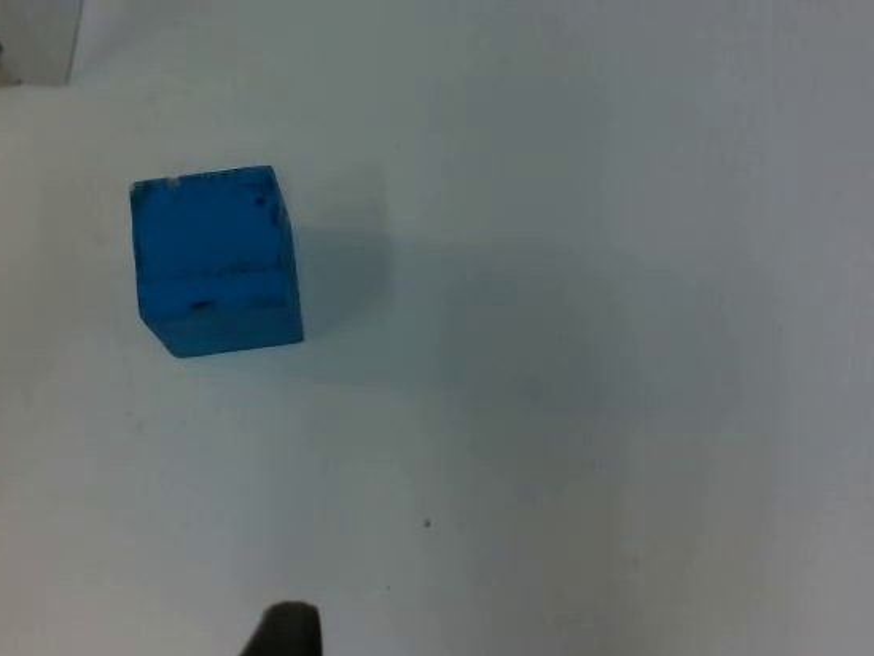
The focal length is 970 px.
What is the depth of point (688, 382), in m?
0.358
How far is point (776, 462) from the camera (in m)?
0.350
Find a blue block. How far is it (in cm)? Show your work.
Pixel: (214, 239)
Edges: (203, 175), (225, 350)
Size in the image = √((225 − 203)² + (350 − 175)²) = 176 px
Physical size ≈ 6.3 cm
Depth = focal length × physical size ÷ size in the image = 970 × 6.3 ÷ 176 = 34.7 cm
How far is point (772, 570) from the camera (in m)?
0.340
